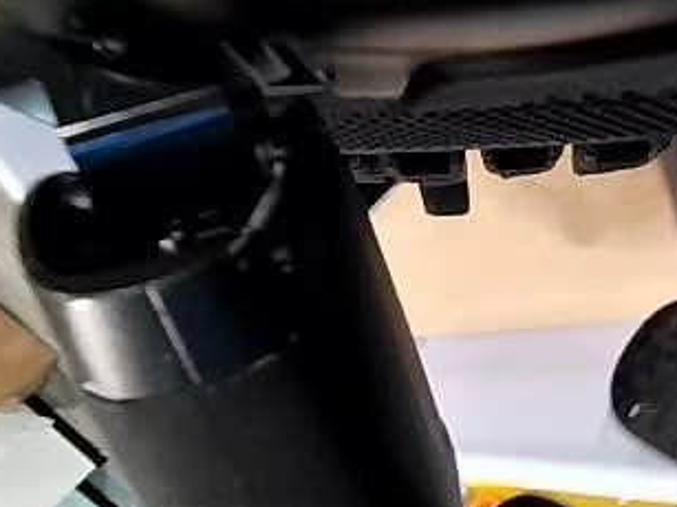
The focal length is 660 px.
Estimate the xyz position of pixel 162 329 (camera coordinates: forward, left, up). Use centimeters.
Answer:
(5.7, 1.4, -0.6)

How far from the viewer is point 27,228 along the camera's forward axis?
0.064 metres

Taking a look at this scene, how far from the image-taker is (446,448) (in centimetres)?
7.8

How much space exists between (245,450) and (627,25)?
51 mm

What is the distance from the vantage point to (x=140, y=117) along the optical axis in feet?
0.202

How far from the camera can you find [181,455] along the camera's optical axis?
62 millimetres

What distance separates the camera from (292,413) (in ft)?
0.198

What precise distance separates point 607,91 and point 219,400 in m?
0.052

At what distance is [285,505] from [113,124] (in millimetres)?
38

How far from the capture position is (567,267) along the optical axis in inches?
11.98

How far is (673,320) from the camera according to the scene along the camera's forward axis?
0.074 metres

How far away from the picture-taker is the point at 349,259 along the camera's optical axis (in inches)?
2.51

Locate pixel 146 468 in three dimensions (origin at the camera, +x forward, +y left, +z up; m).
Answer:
(0.064, 0.018, -0.020)

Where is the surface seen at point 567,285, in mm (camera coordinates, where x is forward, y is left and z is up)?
(311, -112, -15)

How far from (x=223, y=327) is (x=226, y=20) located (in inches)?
0.96

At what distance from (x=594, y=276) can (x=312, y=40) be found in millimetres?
272

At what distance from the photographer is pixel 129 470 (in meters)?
0.066
